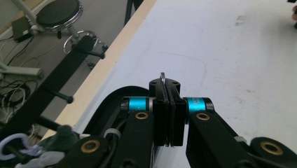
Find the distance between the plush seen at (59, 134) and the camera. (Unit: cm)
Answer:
18.9 cm
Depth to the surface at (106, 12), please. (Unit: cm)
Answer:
174.5 cm
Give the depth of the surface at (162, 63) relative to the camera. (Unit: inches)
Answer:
16.2 in
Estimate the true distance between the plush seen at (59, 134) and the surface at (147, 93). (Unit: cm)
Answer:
19.9 cm
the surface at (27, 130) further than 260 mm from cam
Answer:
Nope
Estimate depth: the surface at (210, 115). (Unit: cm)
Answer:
7.1 cm
